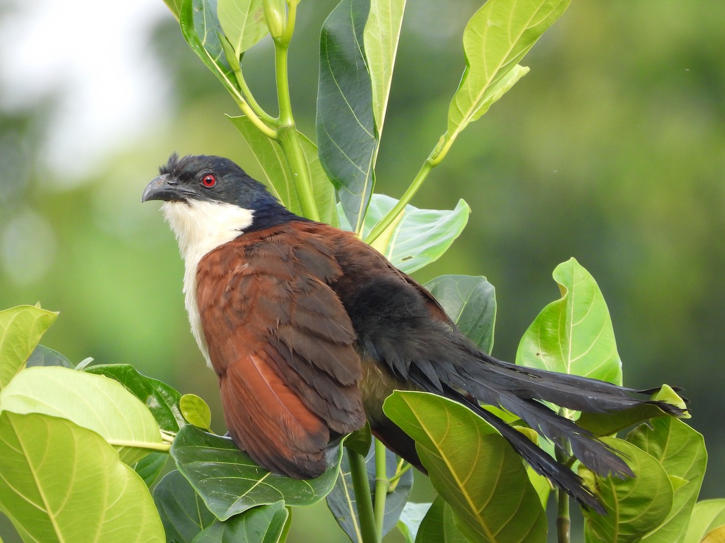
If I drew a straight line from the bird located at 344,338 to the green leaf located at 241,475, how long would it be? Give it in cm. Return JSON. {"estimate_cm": 13.5}
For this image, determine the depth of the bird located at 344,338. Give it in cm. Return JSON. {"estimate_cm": 77.2}
